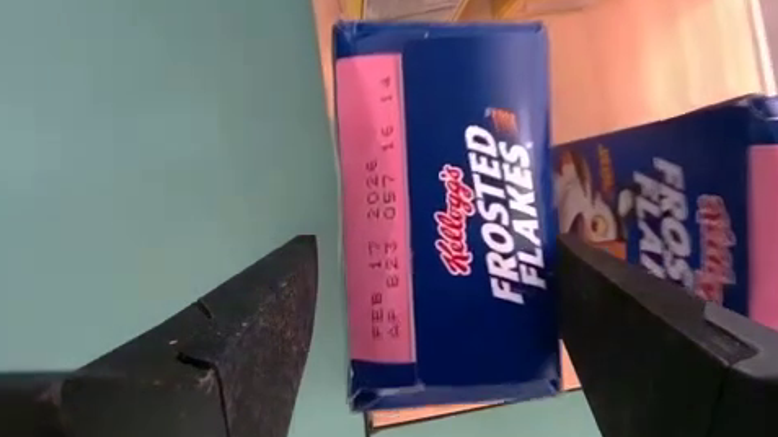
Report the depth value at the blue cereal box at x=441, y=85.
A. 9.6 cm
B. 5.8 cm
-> A
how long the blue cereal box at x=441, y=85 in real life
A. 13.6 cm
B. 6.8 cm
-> B
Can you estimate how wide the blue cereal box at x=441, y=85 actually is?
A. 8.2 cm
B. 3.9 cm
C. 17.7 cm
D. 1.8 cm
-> B
